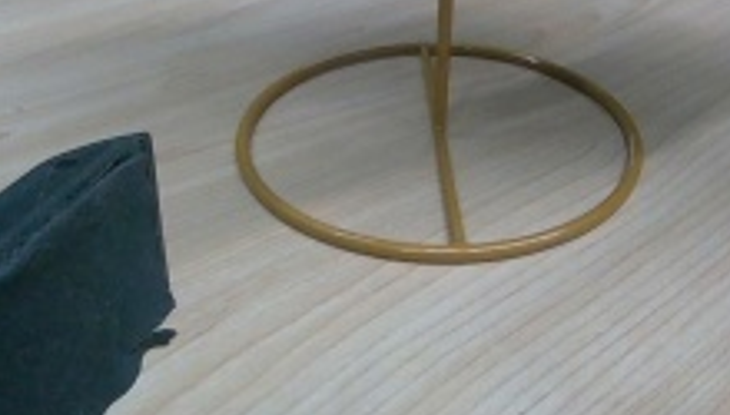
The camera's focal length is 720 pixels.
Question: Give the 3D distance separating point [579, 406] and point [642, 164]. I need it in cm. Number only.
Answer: 11.6

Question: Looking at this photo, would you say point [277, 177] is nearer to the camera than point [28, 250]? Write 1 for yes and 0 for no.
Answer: 0

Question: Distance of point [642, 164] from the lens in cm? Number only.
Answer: 26.5

